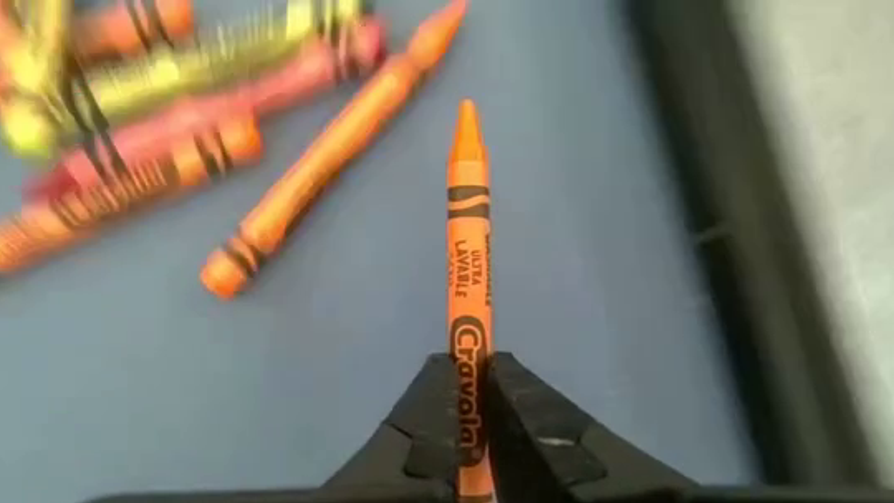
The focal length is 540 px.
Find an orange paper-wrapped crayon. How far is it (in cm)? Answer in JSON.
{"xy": [469, 229], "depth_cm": 10.8}
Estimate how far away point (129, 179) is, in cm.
12.5
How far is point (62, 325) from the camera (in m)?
0.127
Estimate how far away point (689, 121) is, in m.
0.128
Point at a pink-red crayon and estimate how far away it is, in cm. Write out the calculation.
Position in the image: (340, 57)
Edges: (27, 195), (385, 37)
Size in pixels = √((385 − 27)² + (195 − 37)²) = 391 px
Physical size ≈ 9.2 cm
Distance from the camera = focal length × physical size ÷ size in pixels = 540 × 9.2 ÷ 391 = 12.7 cm
